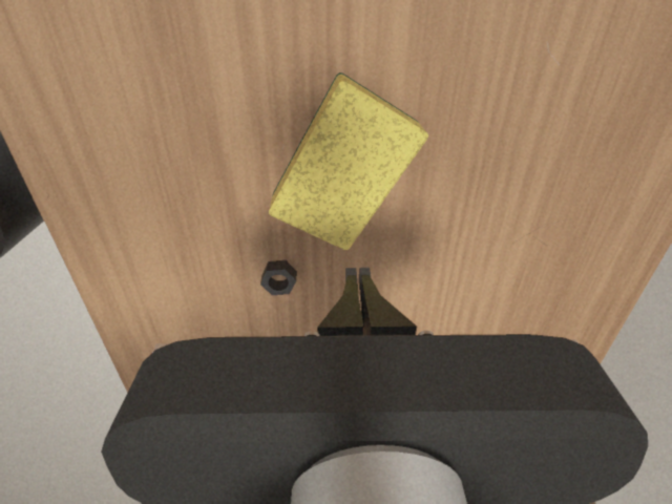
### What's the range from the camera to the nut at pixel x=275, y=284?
12.6 in

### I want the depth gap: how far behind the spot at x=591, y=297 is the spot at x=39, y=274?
41.2 in

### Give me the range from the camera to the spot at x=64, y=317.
59.9 in

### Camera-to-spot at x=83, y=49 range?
8.8 in

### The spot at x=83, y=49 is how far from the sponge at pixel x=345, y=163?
6.6 in

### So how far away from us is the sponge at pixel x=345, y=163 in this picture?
9.4 in

